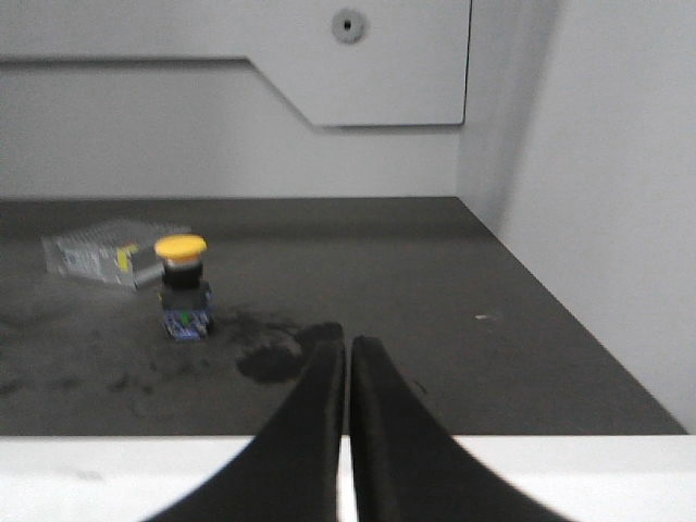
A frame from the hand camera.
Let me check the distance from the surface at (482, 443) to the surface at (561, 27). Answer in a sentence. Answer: The real-world distance between the surface at (482, 443) and the surface at (561, 27) is approximately 402 mm.
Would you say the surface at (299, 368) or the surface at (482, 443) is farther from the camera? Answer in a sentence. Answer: Measured from the camera, the farther of the surface at (299, 368) and the surface at (482, 443) is the surface at (299, 368).
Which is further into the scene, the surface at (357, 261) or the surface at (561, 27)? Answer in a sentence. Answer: Comparing the surface at (561, 27) and the surface at (357, 261), the more distant object is the surface at (357, 261).
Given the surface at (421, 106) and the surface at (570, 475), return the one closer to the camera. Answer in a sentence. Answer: Comparing how far the surface at (421, 106) and the surface at (570, 475) are from the camera, the nearer is the surface at (570, 475).
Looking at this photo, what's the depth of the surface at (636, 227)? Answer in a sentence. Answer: The camera sees the surface at (636, 227) at a depth of 373 mm.
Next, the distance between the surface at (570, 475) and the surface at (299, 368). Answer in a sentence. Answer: Measured in 3D, the distance from the surface at (570, 475) to the surface at (299, 368) is 197 mm.
